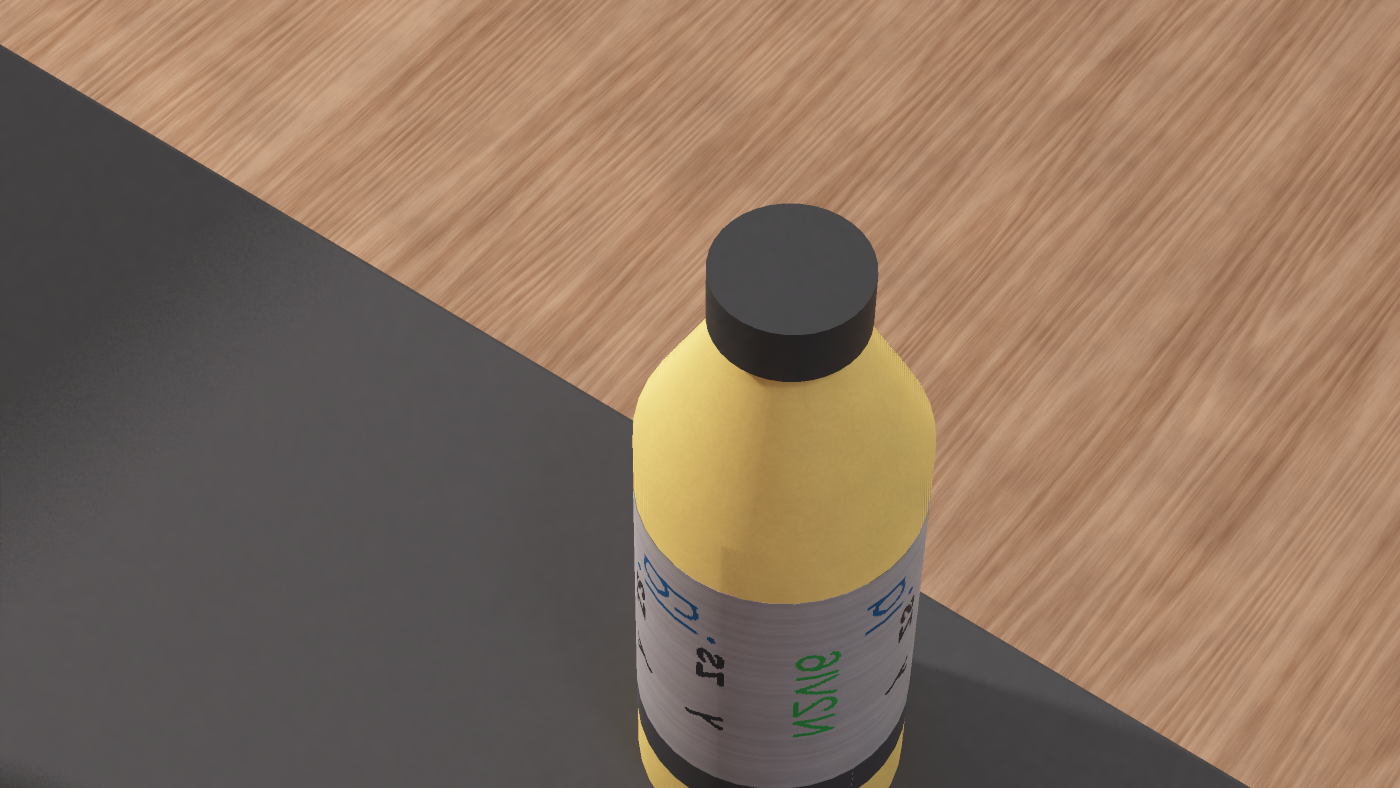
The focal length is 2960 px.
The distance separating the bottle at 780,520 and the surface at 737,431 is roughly 1.9 cm.
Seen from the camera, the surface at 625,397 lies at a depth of 186.7 cm.
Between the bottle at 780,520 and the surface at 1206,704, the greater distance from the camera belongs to the surface at 1206,704.
